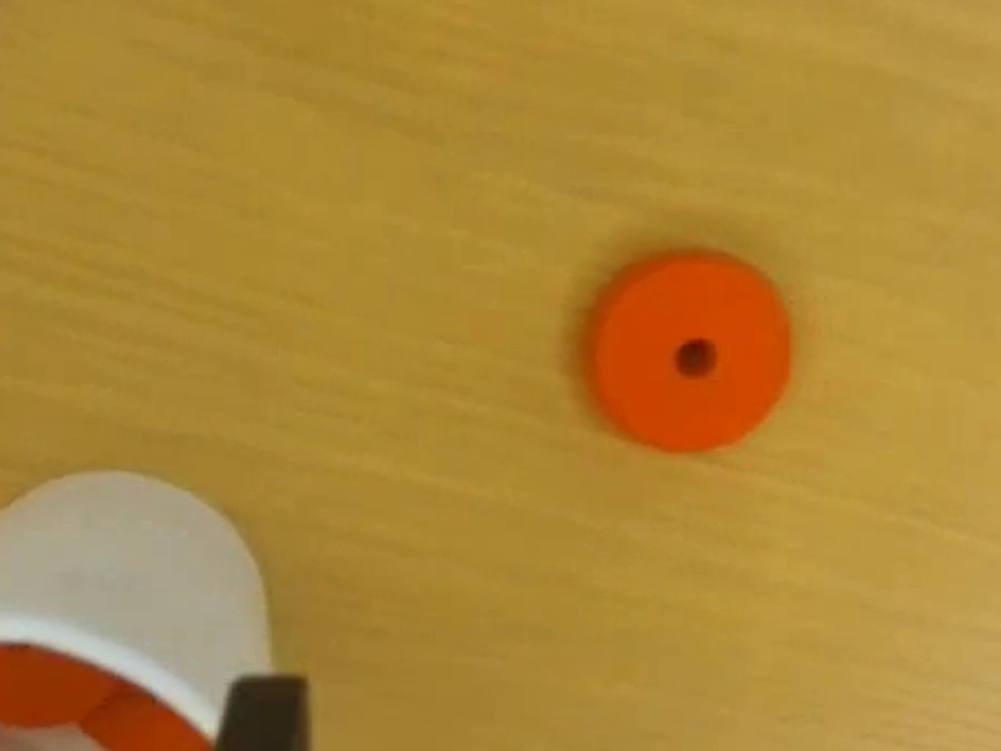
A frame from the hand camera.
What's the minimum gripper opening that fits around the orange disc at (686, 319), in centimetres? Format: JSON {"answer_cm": 3.6}
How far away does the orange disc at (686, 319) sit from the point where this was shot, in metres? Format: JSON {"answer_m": 0.292}
